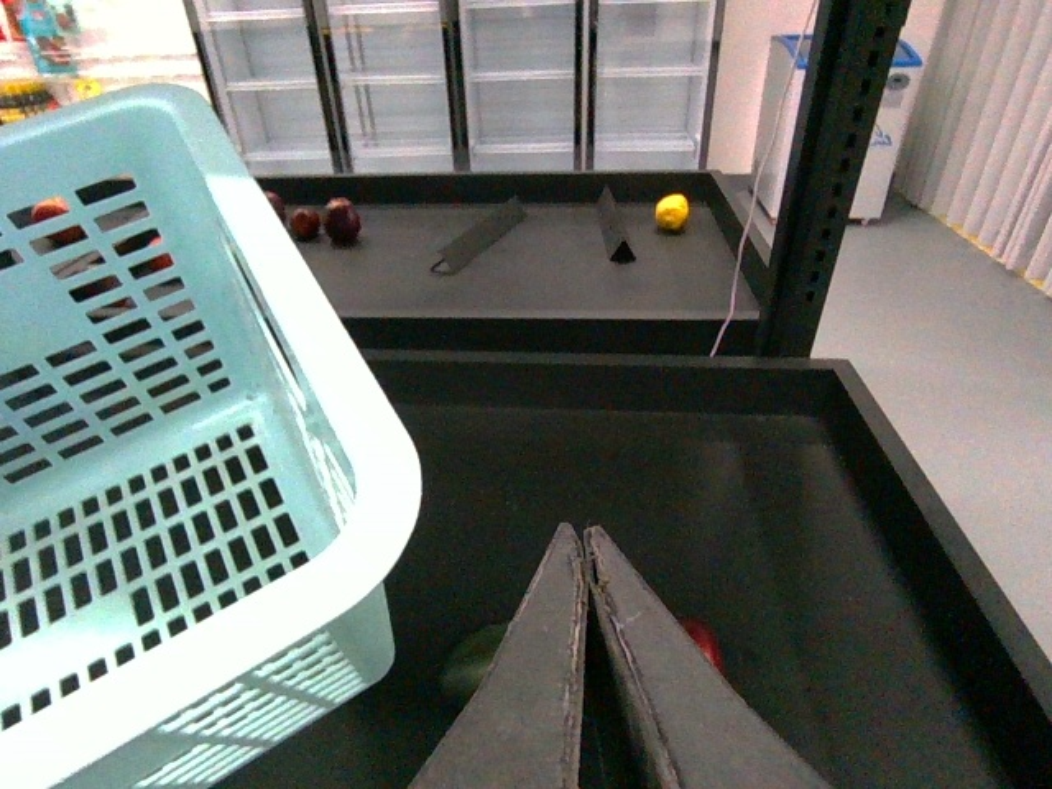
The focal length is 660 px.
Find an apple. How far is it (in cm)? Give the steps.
Position in the image: (341, 217)
Edge pixels: (342, 198), (342, 245)
Size in the image = 245 − 198 = 47 px
True size ≈ 9.4 cm
Depth = focal length × true size ÷ size in the image = 660 × 9.4 ÷ 47 = 132.0 cm
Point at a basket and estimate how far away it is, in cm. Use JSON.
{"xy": [209, 469], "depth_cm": 40.1}
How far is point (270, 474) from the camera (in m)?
0.40
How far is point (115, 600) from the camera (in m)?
0.36
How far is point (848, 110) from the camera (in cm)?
63.7
